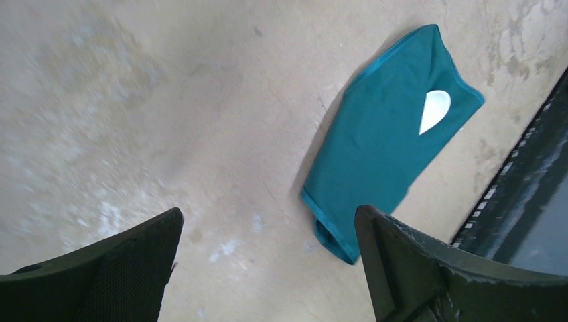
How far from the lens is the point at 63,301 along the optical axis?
6.9cm

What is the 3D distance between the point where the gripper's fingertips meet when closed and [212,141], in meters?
0.152

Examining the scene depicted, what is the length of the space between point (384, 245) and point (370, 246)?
0.84 inches

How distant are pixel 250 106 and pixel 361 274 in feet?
0.794

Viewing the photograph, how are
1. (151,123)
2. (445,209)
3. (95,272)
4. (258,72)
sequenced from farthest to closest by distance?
(445,209)
(258,72)
(151,123)
(95,272)

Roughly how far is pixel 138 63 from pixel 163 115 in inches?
1.88

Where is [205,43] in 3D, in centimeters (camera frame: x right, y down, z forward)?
(-7.6, -11.1, 26.4)

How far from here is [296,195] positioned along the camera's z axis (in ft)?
1.028

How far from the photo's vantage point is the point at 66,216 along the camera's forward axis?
24.6 cm

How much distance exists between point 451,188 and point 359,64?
8.35 inches

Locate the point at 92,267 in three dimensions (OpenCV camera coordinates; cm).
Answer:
(-5.4, 2.9, 7.9)

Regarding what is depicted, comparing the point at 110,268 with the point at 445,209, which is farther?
the point at 445,209

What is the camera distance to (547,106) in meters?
0.424

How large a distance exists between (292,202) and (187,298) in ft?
0.473

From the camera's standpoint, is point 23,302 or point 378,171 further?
point 378,171

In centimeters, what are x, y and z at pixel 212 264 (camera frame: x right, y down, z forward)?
(-7.7, 10.3, 29.3)

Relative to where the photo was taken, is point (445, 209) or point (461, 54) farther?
point (445, 209)

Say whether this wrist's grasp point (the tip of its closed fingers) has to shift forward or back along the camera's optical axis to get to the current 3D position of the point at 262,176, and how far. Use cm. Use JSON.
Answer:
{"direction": "forward", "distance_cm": 15.0}

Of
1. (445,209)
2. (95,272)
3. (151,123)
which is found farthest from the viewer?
(445,209)

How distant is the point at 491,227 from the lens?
0.417 metres

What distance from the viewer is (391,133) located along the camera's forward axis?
316mm

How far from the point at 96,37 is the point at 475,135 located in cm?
44.7

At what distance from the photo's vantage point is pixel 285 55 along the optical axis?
0.949 ft

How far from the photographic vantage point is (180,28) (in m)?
0.256

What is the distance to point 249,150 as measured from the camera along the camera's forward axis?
29.0 centimetres

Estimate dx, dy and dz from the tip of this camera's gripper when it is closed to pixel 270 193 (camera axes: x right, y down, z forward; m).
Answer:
(-0.011, 0.006, 0.155)

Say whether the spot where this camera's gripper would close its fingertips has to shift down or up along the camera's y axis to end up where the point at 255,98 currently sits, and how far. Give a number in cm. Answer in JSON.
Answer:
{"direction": "up", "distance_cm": 9.0}
